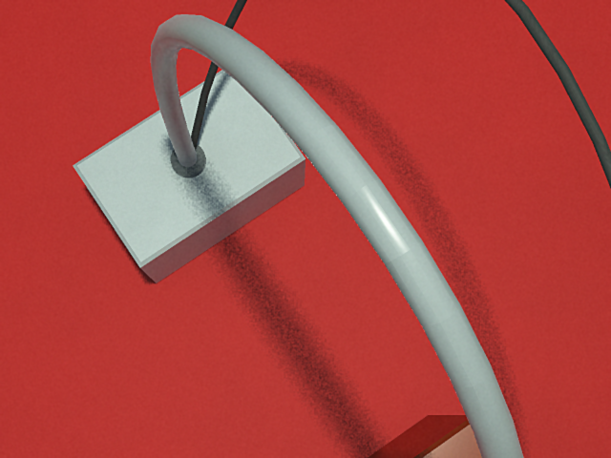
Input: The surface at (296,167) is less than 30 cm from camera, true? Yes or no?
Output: no
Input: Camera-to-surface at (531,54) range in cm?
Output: 62.1 cm
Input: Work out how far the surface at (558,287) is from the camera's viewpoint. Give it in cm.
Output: 59.5 cm
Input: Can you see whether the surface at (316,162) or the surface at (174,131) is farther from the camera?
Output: the surface at (174,131)
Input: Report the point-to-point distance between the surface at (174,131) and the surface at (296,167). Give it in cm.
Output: 8.8 cm
